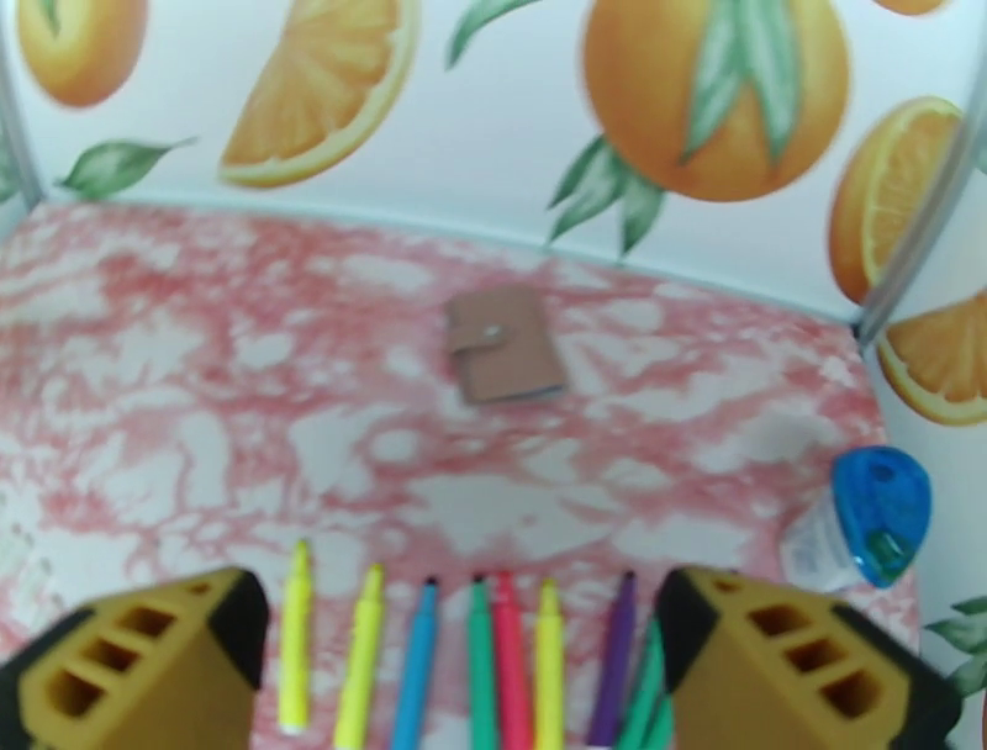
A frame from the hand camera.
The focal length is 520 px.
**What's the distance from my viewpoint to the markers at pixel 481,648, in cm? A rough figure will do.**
25 cm

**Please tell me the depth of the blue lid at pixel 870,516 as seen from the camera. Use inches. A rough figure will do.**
9 in

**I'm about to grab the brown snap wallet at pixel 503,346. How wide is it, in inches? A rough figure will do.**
3 in

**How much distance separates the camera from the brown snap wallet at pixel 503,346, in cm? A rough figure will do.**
39 cm

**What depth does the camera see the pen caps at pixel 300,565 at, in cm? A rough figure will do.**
28 cm

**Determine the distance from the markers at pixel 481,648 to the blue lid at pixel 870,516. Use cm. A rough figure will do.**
24 cm

